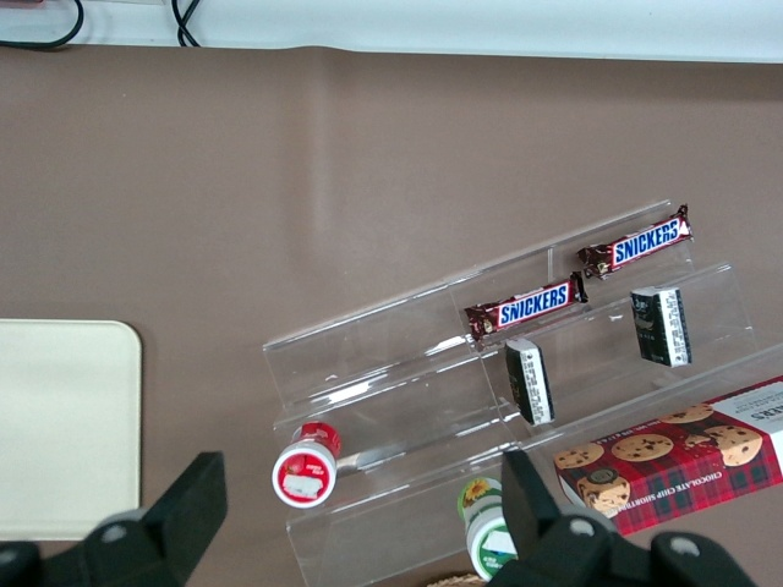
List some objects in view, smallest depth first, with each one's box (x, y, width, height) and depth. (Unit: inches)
- white bottle with green label: [458, 477, 58, 104], 14.3 in
- white bottle with red lid: [272, 422, 69, 87], 15.8 in
- chocolate bar: [505, 338, 49, 88], 17.1 in
- chocolate bar: [631, 287, 61, 80], 17.7 in
- chocolate bar: [465, 273, 122, 67], 19.5 in
- clear plastic organizer: [288, 265, 468, 322], 20.6 in
- chocolate bar: [577, 204, 115, 76], 20.8 in
- clear plastic organizer: [264, 202, 430, 243], 23.0 in

